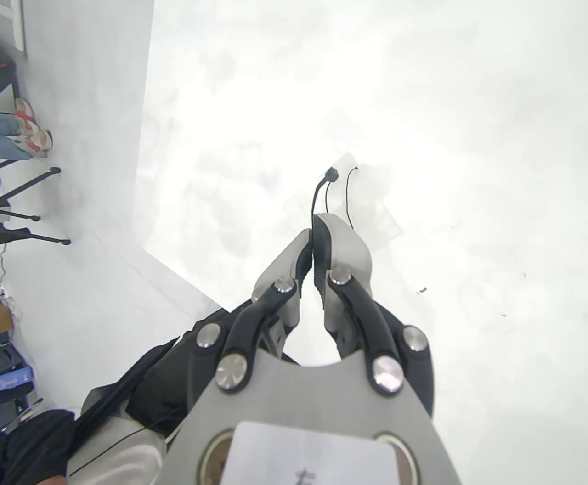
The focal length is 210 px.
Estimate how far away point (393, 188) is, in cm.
22.1
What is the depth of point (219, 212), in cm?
30.6
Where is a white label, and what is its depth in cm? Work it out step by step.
Pixel: (264, 453)
Edges: (229, 453), (394, 453)
Span in pixels = 394 - 229 = 165 px
Real span ≈ 3.6 cm
Distance from the camera = focal length × real span / span in pixels = 210 × 3.6 / 165 = 4.6 cm
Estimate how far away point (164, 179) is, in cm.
33.3
